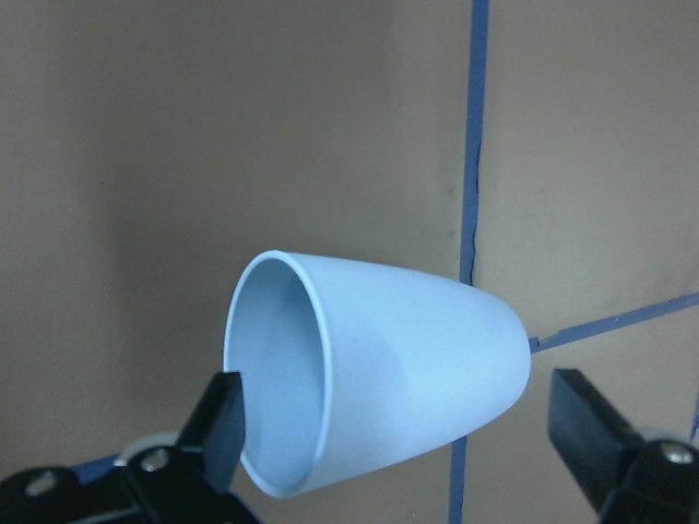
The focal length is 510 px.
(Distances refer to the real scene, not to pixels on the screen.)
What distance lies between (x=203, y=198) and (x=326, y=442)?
0.327 feet

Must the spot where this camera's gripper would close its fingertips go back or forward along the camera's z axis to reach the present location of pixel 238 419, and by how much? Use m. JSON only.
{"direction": "back", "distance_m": 0.020}

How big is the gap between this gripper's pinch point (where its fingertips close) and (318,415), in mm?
51

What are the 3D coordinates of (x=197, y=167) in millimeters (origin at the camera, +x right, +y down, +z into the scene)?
(-59, -34, 186)

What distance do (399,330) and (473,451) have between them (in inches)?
6.53

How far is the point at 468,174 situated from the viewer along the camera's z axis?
245 mm

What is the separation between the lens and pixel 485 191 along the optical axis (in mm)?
252

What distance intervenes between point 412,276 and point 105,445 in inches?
5.19

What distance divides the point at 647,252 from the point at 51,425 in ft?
1.098

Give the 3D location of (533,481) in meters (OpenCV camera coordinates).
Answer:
(0.111, 0.141, 0.323)

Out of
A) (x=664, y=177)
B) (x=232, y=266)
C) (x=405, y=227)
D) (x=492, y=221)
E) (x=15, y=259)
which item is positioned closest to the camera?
(x=15, y=259)

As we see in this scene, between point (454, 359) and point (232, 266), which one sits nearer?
point (454, 359)

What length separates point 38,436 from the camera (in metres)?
0.180

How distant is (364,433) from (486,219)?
0.143m

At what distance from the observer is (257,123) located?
193 millimetres

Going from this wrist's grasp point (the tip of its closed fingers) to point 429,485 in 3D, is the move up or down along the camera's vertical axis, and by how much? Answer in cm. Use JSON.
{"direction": "down", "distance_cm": 8.4}

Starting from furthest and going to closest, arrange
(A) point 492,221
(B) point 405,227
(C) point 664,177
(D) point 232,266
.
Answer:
(C) point 664,177, (A) point 492,221, (B) point 405,227, (D) point 232,266

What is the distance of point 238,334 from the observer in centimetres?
19.2

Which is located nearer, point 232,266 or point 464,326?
point 464,326

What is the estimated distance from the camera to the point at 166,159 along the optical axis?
180 mm

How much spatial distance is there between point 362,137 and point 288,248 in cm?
5.6

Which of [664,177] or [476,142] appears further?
[664,177]

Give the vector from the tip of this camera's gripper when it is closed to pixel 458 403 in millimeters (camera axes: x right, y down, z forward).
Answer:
(22, 10, 14)

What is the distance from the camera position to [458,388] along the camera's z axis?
6.76 inches

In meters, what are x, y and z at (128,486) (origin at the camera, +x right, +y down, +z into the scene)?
(-0.042, 0.041, 0.093)

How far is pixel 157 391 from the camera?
197 mm

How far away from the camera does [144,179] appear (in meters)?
0.178
